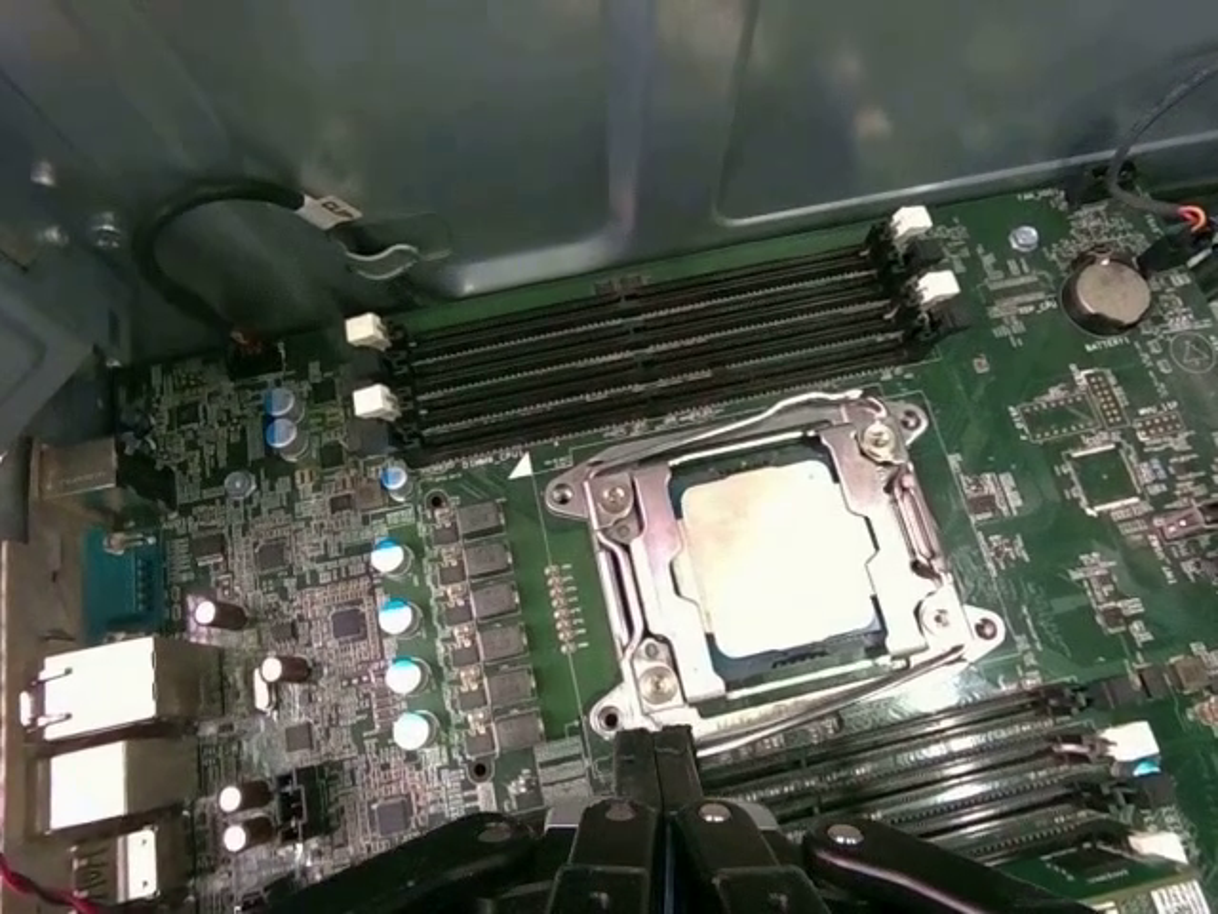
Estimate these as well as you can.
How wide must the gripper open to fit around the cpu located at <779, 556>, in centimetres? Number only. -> 4.7
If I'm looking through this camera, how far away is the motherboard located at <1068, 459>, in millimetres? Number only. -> 200
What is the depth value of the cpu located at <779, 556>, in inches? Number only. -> 7.3
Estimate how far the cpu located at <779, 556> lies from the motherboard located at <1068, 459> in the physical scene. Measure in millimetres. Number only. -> 86
